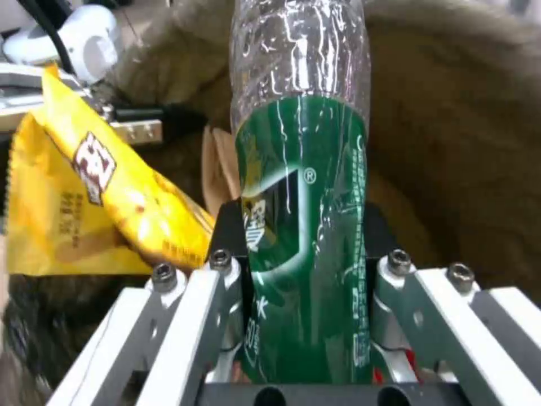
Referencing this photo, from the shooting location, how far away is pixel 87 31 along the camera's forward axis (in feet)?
4.699

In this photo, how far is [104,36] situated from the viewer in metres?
1.491

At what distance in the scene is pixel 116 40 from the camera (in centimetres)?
158.2

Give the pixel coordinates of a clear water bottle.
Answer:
(302, 186)

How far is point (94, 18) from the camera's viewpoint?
148.1 cm
